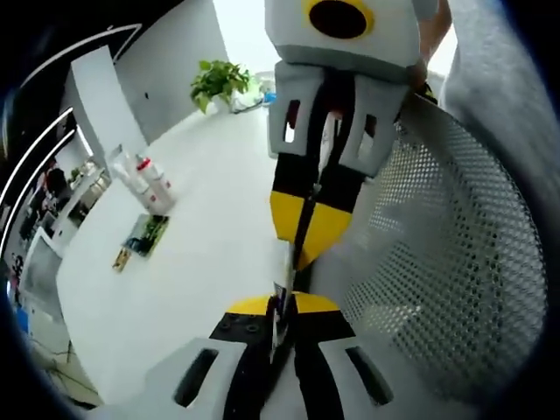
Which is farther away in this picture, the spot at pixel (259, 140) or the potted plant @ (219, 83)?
the potted plant @ (219, 83)
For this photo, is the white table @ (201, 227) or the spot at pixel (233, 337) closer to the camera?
the spot at pixel (233, 337)
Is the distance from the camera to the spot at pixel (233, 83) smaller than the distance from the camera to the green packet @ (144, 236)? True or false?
false
